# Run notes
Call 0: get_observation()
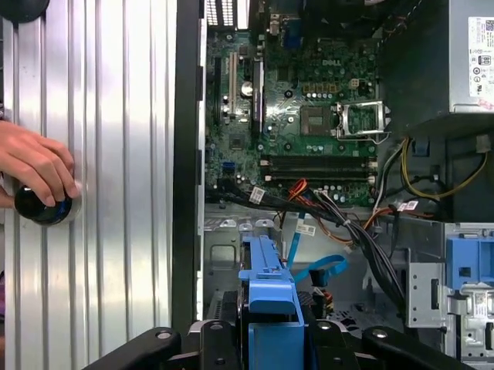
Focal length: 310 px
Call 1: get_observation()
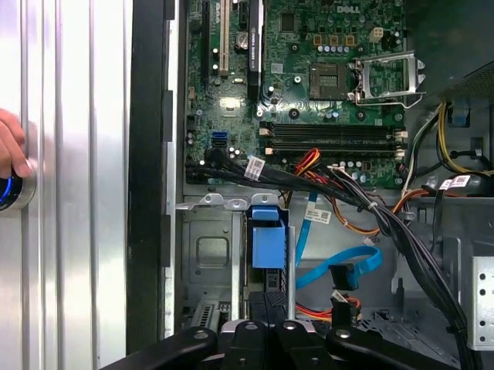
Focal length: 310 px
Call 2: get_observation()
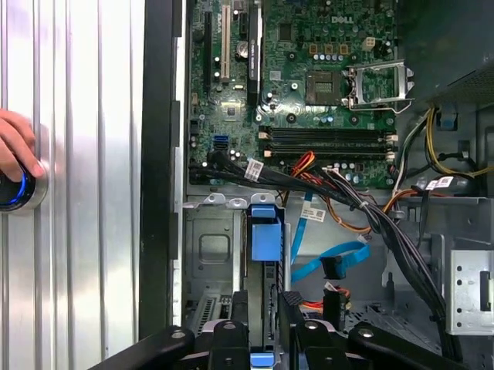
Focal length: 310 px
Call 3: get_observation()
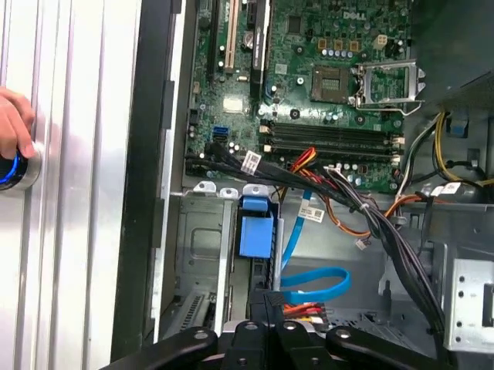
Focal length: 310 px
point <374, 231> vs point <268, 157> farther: point <268, 157>
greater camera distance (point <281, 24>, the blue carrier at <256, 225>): point <281, 24>
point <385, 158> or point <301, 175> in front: point <301, 175>
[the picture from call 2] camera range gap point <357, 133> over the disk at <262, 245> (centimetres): 13.8
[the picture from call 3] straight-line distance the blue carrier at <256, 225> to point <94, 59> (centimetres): 30.9
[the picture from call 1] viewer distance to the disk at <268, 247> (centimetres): 19.9
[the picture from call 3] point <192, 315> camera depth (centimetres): 28.6
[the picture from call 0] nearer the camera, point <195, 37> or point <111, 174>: point <195, 37>
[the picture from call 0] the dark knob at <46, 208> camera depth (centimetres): 39.2
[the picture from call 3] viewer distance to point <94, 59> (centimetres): 36.8
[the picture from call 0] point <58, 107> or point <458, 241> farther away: point <58, 107>
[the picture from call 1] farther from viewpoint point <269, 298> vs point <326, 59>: point <326, 59>
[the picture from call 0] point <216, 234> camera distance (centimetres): 43.9
